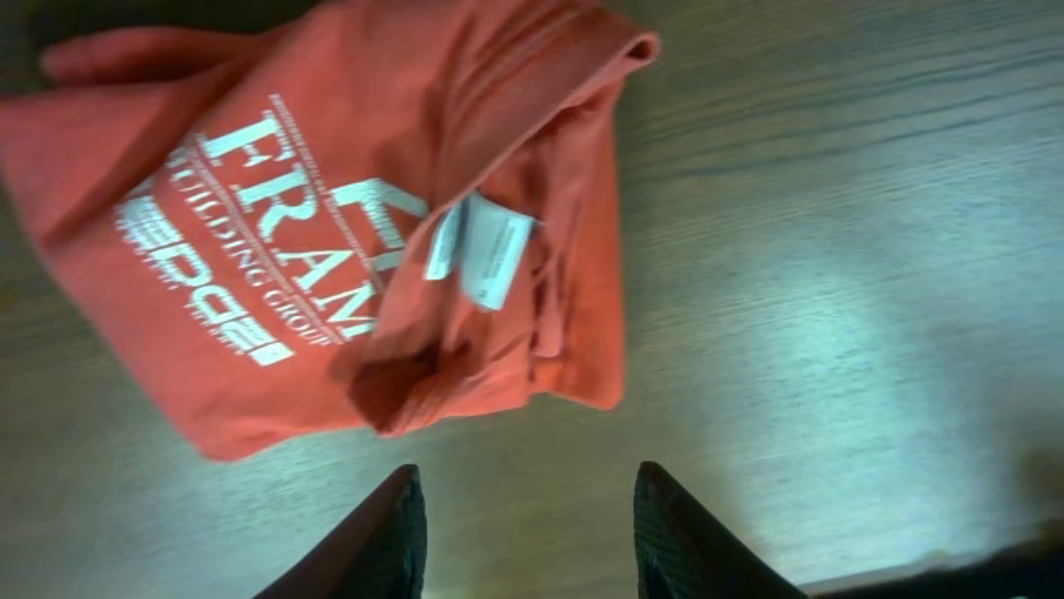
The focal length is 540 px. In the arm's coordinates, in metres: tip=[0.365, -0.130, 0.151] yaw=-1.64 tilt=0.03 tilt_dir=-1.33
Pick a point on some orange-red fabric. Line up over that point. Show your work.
Orange-red fabric: at (241, 168)
Going straight down, the gripper lands at: (524, 260)
Gap right in the picture ~ -0.091 m
Gap up in the picture ~ 0.035 m
Picture right, in the arm's axes = (cos(yaw), sin(yaw)) = (cos(-1.64), sin(-1.64)) = (-0.069, -0.998)
Picture up, in the arm's axes = (-sin(yaw), cos(yaw)) = (0.998, -0.069)
Move = gap right * picture right + gap up * picture up = -0.091 * (-0.069, -0.998) + 0.035 * (0.998, -0.069) = (0.041, 0.088) m
Goal = tip + move = (0.365, -0.130) + (0.041, 0.088) = (0.406, -0.042) m
Distance to move = sqrt(0.041**2 + 0.088**2) = 0.097 m
Already lined up (within 0.02 m)? 0.097 >= 0.02, so no
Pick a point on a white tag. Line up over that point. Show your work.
White tag: at (496, 227)
Going straight down, the gripper lands at: (524, 260)
Gap right in the picture ~ -0.009 m
Gap up in the picture ~ 0.017 m
Picture right, in the arm's axes = (cos(yaw), sin(yaw)) = (cos(-1.64), sin(-1.64)) = (-0.069, -0.998)
Picture up, in the arm's axes = (-sin(yaw), cos(yaw)) = (0.998, -0.069)
Move = gap right * picture right + gap up * picture up = -0.009 * (-0.069, -0.998) + 0.017 * (0.998, -0.069) = (0.018, 0.008) m
Goal = tip + move = (0.365, -0.130) + (0.018, 0.008) = (0.383, -0.122) m
Distance to move = sqrt(0.018**2 + 0.008**2) = 0.01970 m
Already lined up (within 0.02 m)? 0.01970 < 0.02, so yes
